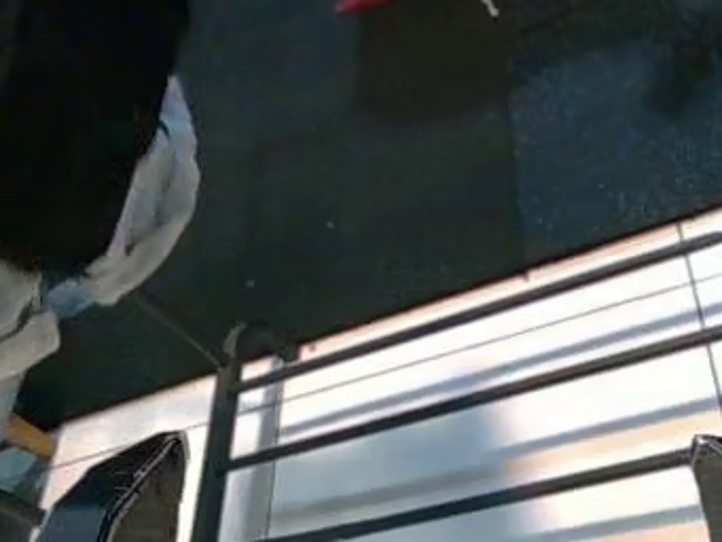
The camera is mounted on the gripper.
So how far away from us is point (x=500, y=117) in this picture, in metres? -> 1.142 metres.
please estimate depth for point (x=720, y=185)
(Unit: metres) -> Maybe 0.917 metres.
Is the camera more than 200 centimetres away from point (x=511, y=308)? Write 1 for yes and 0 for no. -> 0
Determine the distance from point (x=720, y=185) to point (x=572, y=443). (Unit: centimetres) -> The distance is about 32.6 centimetres.
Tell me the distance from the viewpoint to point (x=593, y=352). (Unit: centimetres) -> Somewhere near 87.6 centimetres.
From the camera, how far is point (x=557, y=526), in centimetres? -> Maybe 78.7 centimetres.
